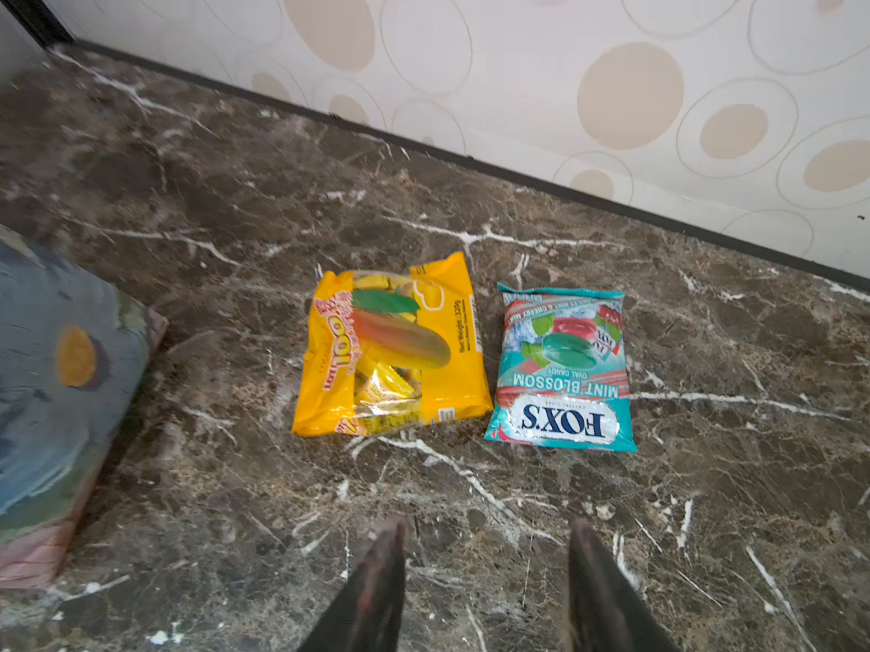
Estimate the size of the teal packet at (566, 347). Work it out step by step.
Real size ≈ 14.3 cm
Edge pixels: (560, 447), (571, 289)
Size in the image = √((571 − 560)² + (447 − 289)²) = 158 px
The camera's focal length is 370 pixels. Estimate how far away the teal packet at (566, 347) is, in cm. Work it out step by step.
Distance = focal length × real size / size in the image = 370 × 14.3 / 158 = 33.5 cm
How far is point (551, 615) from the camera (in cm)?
29.1
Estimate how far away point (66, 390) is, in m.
0.232
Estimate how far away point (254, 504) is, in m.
0.305
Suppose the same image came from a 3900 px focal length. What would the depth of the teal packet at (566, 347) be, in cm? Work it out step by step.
Distance = focal length × real size / size in the image = 3900 × 14.3 / 158 = 353.0 cm
